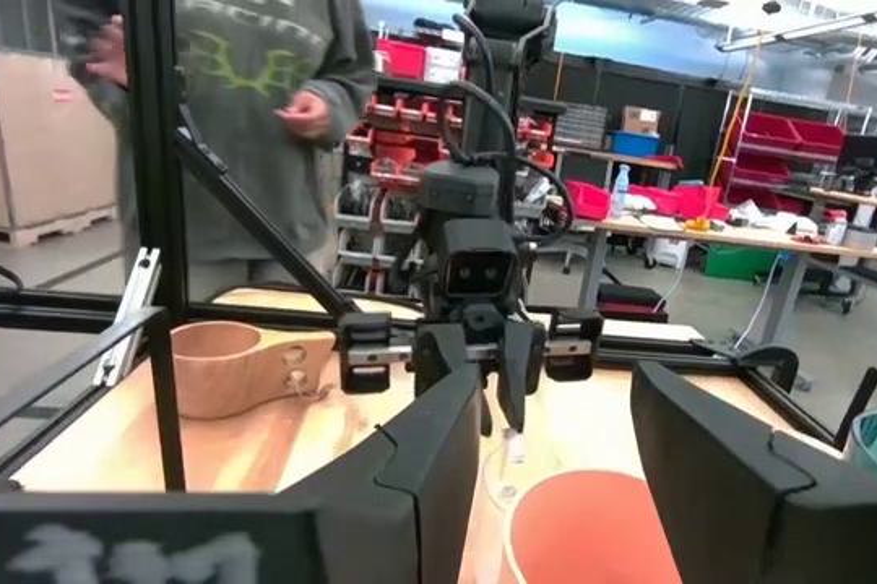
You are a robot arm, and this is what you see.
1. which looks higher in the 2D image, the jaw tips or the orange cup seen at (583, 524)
The jaw tips.
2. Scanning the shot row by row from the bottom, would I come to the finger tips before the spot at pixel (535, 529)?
No.
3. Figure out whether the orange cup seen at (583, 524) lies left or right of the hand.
Right.
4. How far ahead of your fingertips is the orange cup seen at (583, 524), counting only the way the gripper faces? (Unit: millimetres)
54 millimetres.
